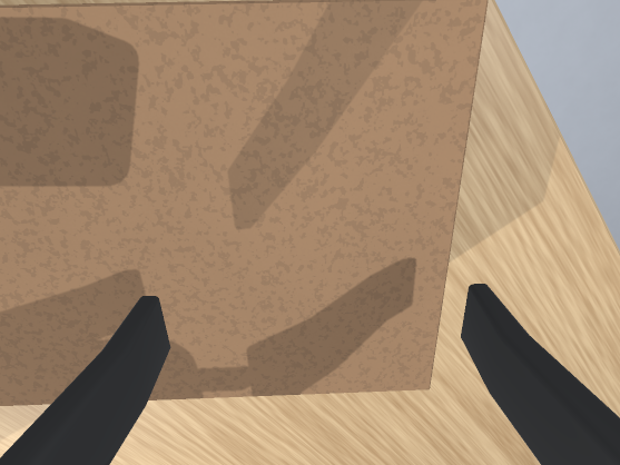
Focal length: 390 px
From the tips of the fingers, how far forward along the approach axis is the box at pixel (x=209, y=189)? 27mm.
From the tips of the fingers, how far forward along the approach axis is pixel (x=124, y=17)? 27mm.
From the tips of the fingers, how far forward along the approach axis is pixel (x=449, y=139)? 28mm.
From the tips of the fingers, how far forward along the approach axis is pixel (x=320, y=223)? 28mm.
